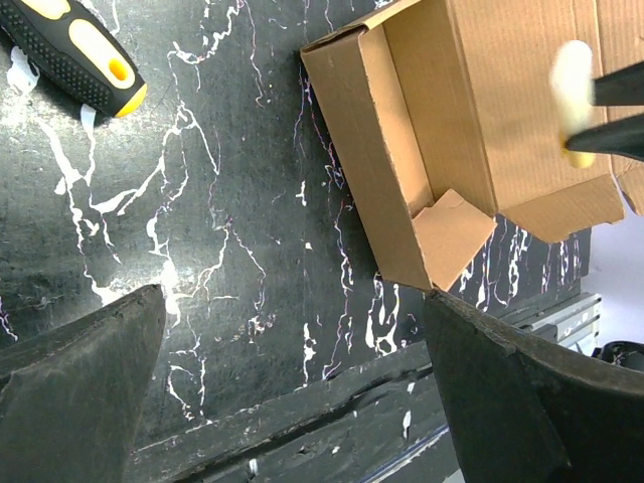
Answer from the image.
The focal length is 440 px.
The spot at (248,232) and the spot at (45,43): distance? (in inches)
5 in.
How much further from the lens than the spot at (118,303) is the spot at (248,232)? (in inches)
5 in.
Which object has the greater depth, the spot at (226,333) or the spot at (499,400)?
The spot at (226,333).
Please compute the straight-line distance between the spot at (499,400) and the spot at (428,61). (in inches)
11 in.
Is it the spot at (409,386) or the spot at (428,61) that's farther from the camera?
The spot at (409,386).
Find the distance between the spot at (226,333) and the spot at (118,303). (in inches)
5 in.
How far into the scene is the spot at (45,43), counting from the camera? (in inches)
6 in.
